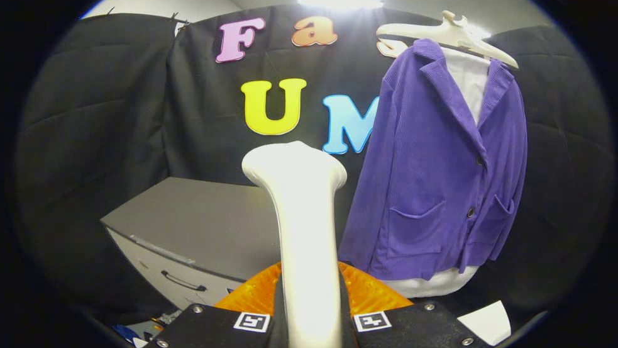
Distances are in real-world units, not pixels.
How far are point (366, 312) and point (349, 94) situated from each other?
37.38 inches

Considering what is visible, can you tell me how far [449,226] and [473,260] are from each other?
168 millimetres

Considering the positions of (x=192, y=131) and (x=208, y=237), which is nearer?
(x=208, y=237)

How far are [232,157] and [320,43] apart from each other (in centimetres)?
78.8

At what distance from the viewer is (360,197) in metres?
0.43

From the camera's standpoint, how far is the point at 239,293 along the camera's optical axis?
89 millimetres

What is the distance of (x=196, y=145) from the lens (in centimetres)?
93.1

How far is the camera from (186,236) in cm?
32.3

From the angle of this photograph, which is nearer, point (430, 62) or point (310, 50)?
point (430, 62)

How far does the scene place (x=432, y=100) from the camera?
301mm

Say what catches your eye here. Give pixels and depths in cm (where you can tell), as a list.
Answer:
- grey drawer cabinet (199, 230): 34.5 cm
- pale hanger (447, 35)
- purple jacket (438, 174): 34.0 cm
- white garment steamer (306, 243)
- white shirt (469, 82): 27.8 cm

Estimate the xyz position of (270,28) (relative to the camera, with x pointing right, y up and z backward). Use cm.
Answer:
(-20.5, 87.4, -80.7)

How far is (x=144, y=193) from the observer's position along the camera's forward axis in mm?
469

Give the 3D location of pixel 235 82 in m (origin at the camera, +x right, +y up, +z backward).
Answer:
(-0.367, 0.523, -0.885)

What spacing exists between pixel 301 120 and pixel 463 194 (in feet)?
2.54

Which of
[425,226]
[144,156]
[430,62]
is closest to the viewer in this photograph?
[430,62]

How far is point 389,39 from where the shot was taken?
0.33 m

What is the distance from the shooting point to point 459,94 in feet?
0.92
